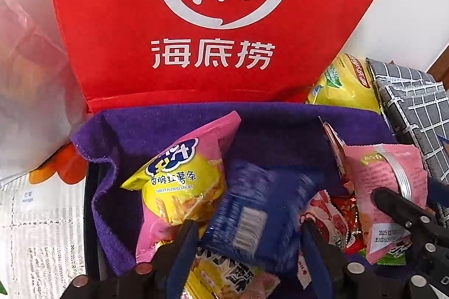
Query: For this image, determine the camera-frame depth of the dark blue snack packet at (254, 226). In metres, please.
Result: ~0.107 metres
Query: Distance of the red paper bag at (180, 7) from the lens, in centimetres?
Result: ~11.3 centimetres
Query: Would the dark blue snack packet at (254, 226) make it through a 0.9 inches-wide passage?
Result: No
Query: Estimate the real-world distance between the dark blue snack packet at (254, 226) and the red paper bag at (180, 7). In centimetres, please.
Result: ~13.9 centimetres
